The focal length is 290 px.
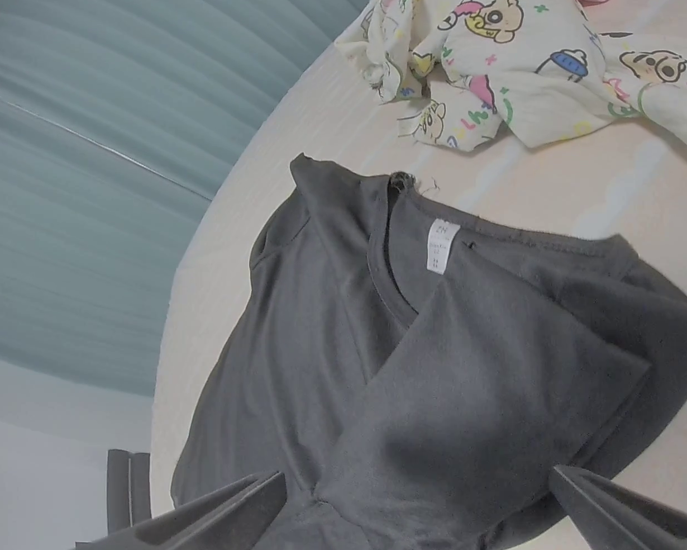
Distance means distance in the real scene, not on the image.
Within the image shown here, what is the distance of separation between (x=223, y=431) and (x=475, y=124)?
0.375m

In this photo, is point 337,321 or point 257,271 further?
point 257,271

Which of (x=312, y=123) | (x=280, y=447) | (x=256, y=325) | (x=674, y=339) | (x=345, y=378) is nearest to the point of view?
(x=674, y=339)

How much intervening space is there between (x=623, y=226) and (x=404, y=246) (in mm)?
130

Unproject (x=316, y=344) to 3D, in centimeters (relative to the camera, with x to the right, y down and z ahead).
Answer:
(-2.1, 5.2, 22.2)

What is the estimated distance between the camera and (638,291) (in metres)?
0.077

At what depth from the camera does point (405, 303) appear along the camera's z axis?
171 millimetres

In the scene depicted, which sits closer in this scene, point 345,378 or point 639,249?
point 639,249

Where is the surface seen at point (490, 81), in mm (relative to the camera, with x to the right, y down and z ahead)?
(78, -117, 143)

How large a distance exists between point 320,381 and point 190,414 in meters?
0.385

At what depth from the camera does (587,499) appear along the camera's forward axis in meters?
0.044

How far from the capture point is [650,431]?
0.053 meters

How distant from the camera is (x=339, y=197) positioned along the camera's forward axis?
0.849 feet

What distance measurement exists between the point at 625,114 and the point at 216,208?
3.633ft

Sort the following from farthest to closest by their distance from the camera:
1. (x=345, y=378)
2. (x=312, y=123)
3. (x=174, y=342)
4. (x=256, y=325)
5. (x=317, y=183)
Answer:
1. (x=174, y=342)
2. (x=312, y=123)
3. (x=256, y=325)
4. (x=317, y=183)
5. (x=345, y=378)

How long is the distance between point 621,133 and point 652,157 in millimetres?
26

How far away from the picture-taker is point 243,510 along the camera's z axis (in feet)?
0.205

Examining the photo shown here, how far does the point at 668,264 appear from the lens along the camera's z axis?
0.244 feet

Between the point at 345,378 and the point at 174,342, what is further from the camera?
the point at 174,342

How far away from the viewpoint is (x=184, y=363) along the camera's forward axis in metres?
0.590

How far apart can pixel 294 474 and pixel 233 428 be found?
13.8cm

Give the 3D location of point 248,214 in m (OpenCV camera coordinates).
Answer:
(-0.186, -0.119, 0.577)

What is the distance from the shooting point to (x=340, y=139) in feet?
1.272
